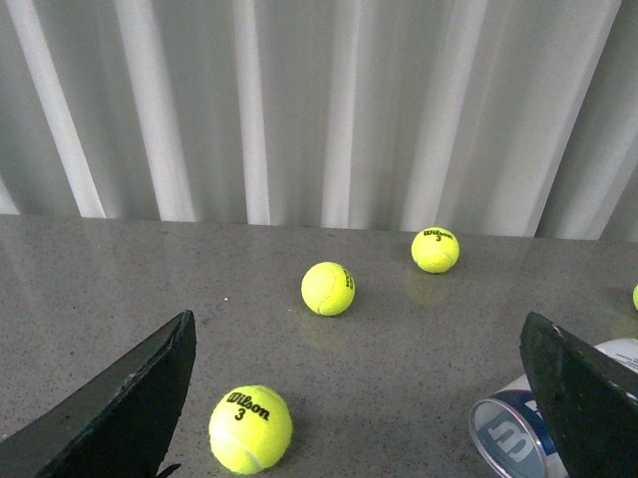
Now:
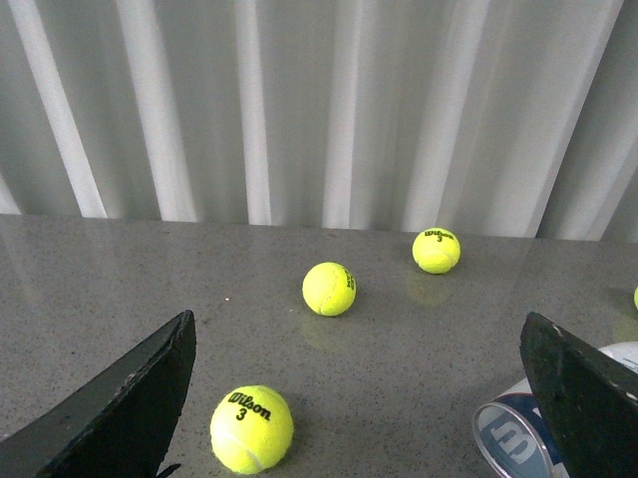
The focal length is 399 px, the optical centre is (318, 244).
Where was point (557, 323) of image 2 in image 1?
[556, 322]
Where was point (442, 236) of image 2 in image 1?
[441, 235]
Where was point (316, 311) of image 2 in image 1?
[315, 310]
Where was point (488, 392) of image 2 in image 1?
[487, 391]
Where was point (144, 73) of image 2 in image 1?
[142, 72]
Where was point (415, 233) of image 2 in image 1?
[414, 233]
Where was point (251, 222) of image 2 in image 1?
[250, 222]
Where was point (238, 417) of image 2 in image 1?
[237, 417]
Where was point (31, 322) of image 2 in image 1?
[29, 322]
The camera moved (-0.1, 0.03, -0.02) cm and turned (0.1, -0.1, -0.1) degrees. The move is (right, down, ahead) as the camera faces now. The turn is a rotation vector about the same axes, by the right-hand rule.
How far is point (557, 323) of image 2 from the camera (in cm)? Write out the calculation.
Same point in image 1: (556, 322)
Lens distortion: small
Without the rotation = (556, 322) rotated by (-0.1, 0.1, 0.1) degrees = (557, 323)
Shift in x = 557 − 557 = 0 px, too small to triangulate
Depth ≈ 52.2 cm
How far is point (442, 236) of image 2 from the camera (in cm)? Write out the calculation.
Same point in image 1: (441, 235)
Lens distortion: small
Without the rotation = (441, 235) rotated by (-0.1, 0.1, 0.1) degrees = (442, 236)
Shift in x = 442 − 442 = 0 px, too small to triangulate
Depth ≈ 58.3 cm
